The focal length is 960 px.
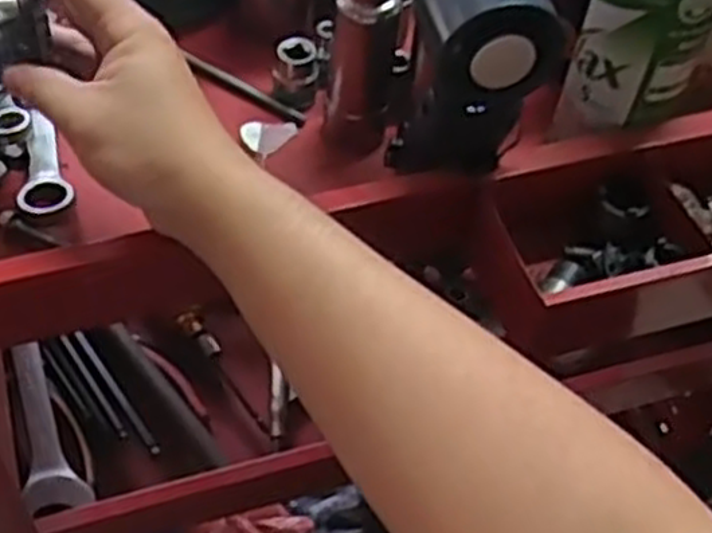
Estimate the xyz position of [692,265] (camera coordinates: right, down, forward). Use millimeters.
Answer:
(168, -1, 497)

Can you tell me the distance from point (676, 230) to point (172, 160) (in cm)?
27.4

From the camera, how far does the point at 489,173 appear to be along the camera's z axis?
1.687 ft

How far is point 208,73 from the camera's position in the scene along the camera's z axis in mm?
615

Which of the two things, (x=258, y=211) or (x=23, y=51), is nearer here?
(x=258, y=211)

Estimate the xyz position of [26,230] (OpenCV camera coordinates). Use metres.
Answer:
(-0.190, -0.021, 0.536)

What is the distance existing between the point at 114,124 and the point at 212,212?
62mm

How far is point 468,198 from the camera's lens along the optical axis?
51.5 centimetres

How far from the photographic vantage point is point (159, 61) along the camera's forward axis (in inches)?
17.45

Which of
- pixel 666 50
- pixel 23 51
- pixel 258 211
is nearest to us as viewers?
pixel 258 211

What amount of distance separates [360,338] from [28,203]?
25.1 cm

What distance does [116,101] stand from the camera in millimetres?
429

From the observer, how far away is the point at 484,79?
1.468 feet

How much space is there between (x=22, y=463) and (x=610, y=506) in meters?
0.534

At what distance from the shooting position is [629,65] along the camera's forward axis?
53.1cm

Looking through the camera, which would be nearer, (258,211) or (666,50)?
(258,211)

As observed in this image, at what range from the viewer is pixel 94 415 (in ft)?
2.538

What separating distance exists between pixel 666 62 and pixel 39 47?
0.329 m

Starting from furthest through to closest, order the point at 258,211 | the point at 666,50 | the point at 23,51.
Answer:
the point at 666,50 → the point at 23,51 → the point at 258,211

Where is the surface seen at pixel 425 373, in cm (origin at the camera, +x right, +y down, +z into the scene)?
(2.6, 4.2, 37.8)

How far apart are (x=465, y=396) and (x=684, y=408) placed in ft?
2.657

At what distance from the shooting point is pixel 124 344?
2.654 ft
